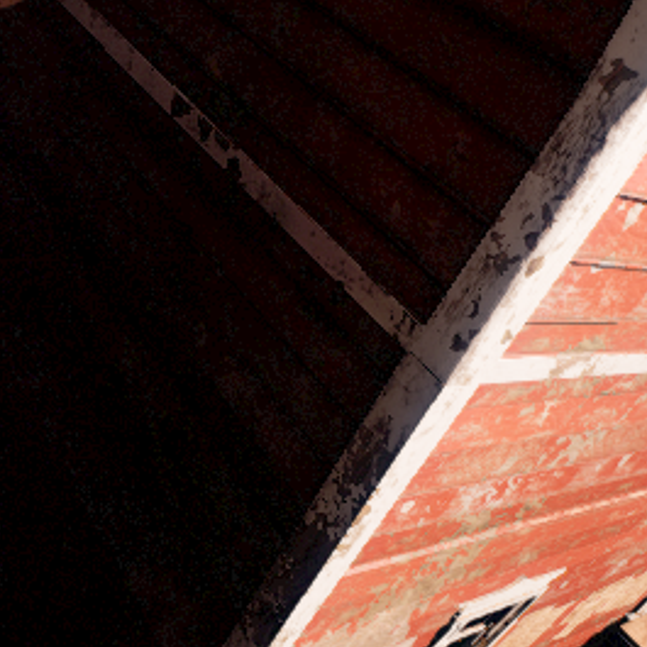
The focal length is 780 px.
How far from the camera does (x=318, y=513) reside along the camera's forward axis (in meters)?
2.78

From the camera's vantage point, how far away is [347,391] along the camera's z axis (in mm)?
2720

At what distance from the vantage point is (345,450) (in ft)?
8.82

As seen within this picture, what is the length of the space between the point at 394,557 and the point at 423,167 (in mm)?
1595

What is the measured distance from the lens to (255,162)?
3093 millimetres

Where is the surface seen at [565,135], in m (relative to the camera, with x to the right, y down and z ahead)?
(0.60, -0.45, 2.19)

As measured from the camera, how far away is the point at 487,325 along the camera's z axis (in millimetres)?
2331

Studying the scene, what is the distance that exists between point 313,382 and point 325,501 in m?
0.44

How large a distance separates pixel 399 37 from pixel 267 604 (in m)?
2.06

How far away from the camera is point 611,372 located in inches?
124

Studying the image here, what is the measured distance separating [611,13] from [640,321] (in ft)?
4.00

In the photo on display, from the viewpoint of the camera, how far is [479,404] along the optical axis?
2.68 meters

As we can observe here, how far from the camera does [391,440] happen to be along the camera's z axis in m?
2.55

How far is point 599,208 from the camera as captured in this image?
2.27 meters

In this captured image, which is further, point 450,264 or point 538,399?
point 538,399

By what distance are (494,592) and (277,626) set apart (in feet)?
6.09

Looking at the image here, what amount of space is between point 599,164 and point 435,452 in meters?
1.06

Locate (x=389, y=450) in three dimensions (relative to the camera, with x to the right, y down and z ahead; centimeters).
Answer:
(20, 43, 255)

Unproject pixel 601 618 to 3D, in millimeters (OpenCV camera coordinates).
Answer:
(2495, 2733, 7095)
